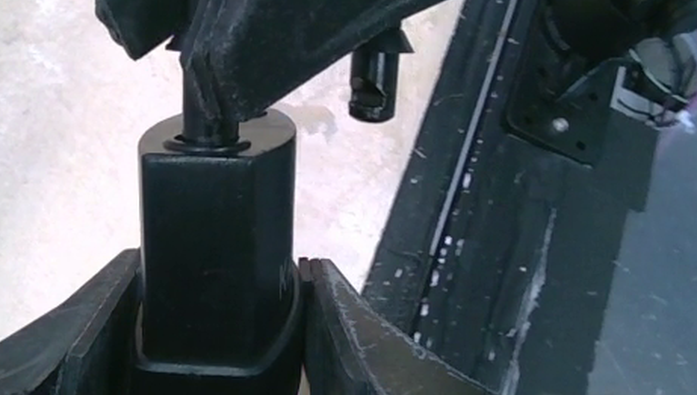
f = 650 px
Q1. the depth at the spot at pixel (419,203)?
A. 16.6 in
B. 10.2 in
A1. A

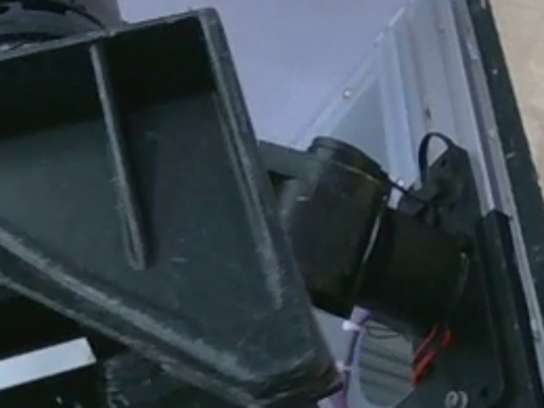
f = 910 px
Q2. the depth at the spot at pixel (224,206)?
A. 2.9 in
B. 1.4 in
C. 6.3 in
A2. C

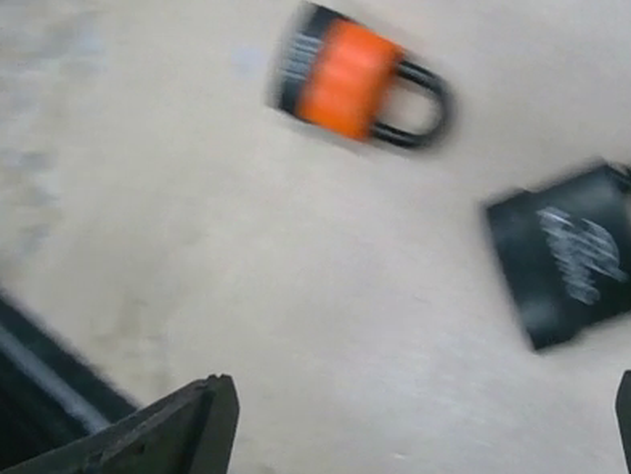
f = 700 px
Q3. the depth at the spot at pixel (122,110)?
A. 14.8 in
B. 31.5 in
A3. A

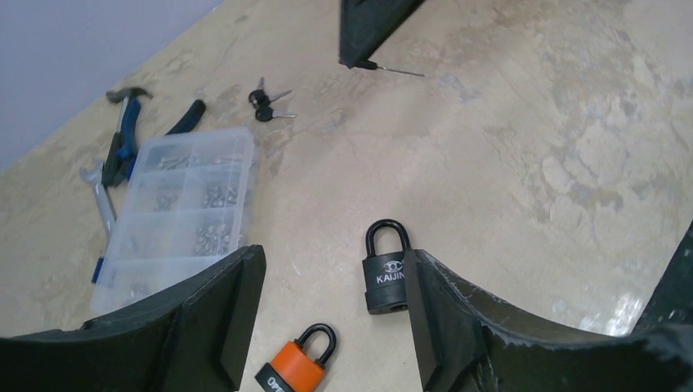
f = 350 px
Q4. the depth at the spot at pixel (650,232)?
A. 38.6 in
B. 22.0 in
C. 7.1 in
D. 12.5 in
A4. D

